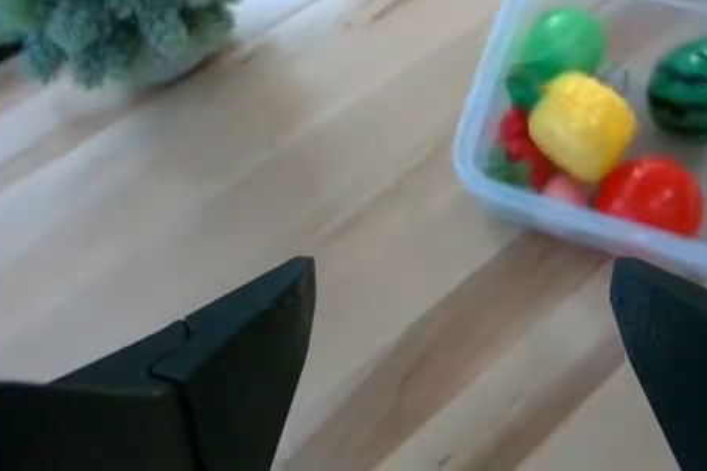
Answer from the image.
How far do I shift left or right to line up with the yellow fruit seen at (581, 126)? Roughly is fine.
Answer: 7 cm to the right
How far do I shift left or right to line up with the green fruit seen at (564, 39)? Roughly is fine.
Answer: 7 cm to the right
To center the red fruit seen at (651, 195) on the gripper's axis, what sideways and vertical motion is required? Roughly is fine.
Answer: 10 cm to the right; 3 cm down
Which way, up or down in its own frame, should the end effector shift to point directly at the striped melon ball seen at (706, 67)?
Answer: up
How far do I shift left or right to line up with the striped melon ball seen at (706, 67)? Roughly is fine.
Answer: 14 cm to the right
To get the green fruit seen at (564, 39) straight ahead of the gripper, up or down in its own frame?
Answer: up
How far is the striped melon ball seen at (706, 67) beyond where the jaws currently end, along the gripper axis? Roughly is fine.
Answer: roughly 18 cm
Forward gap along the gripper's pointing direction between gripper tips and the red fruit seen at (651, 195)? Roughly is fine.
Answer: roughly 14 cm
